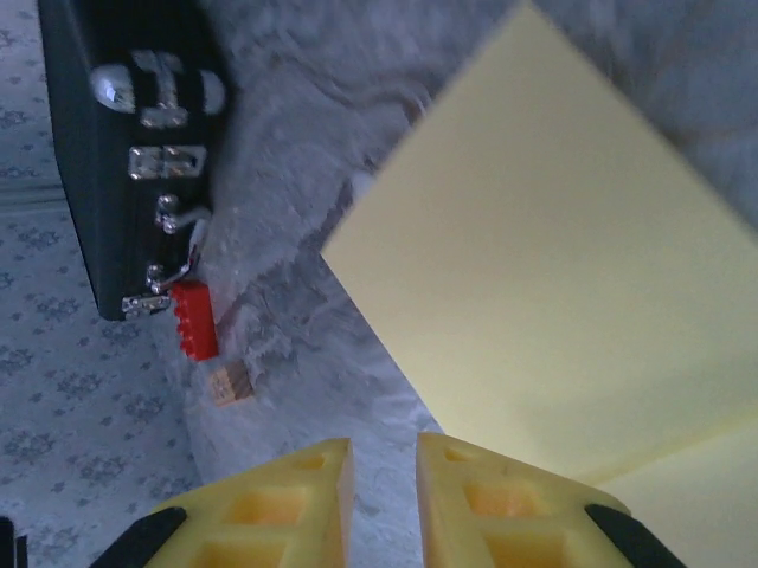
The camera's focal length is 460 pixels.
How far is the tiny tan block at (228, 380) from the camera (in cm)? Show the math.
Actual size ≈ 2.7 cm
Opposite edges: (223, 366), (236, 400)
Size in the image = √((236 − 223)² + (400 − 366)²) = 36 px
Distance from the camera = focal length × actual size ÷ size in the image = 460 × 2.7 ÷ 36 = 34.5 cm
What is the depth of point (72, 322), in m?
0.620
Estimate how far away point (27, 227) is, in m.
0.649
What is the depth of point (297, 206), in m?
0.237
